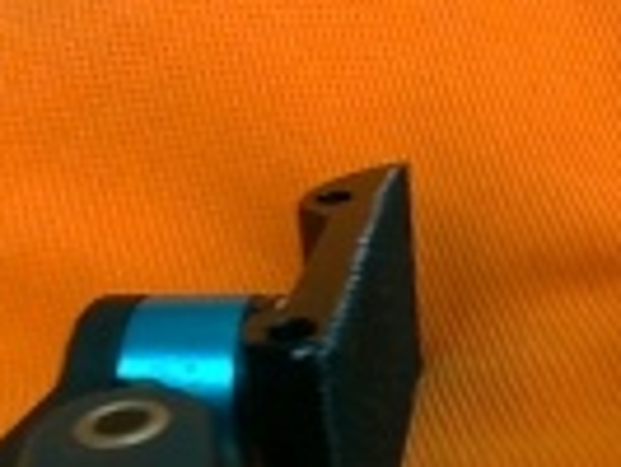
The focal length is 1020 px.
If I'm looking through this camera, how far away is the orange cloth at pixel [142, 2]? 13.2 cm
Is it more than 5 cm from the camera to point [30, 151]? Yes
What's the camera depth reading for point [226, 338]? 7.9 cm
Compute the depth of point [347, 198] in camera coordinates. 9.5 cm
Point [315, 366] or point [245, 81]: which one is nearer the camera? Point [315, 366]
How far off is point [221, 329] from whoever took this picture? 7.9 cm
